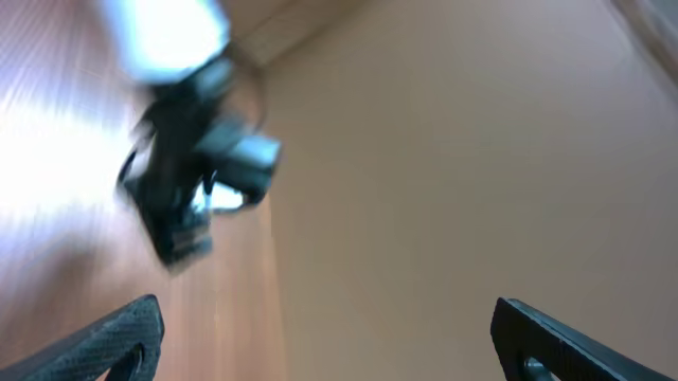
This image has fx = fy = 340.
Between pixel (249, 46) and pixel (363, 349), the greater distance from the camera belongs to pixel (249, 46).
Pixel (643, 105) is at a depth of 51.1 centimetres.
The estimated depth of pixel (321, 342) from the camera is 65.2 centimetres.
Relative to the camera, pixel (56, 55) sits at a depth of 53.2 centimetres.
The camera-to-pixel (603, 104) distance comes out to 53.9 centimetres.
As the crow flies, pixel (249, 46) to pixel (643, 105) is 87.2 centimetres.
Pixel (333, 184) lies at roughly 76.4 centimetres from the camera.
